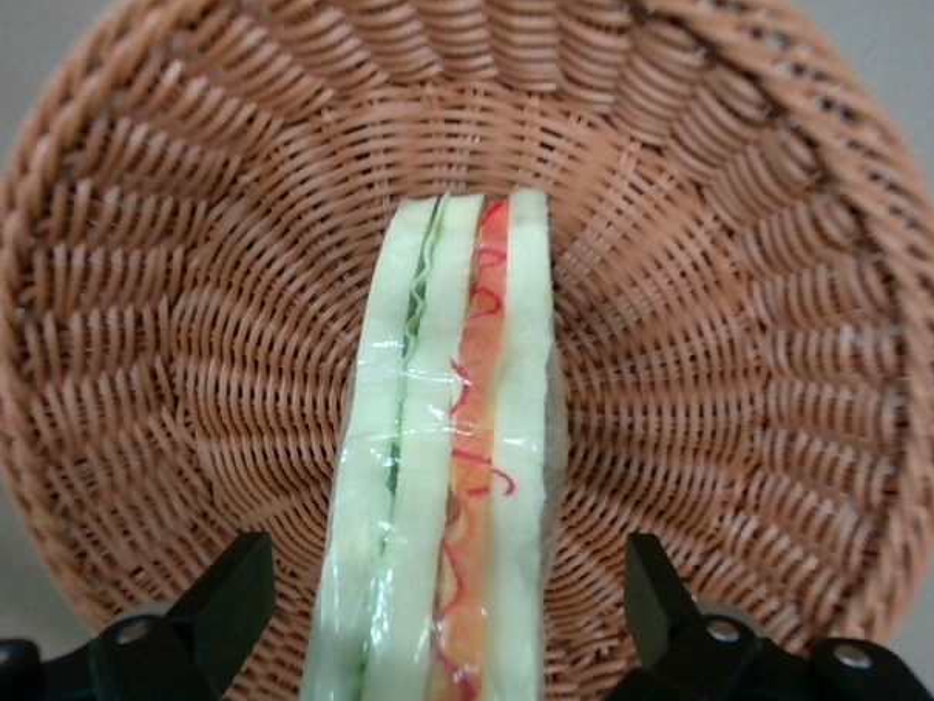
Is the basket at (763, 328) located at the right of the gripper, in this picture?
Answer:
yes
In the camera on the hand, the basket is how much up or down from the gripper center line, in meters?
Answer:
up by 0.053 m
